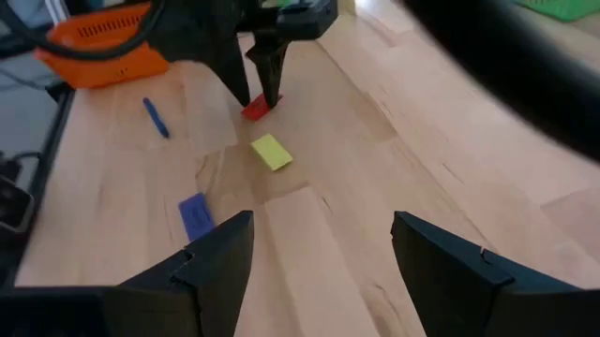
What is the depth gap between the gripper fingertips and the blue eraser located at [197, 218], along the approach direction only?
4.5 inches
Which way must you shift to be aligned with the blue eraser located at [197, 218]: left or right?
left
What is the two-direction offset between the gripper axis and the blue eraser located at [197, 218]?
3.5 inches left, then 2.5 inches down
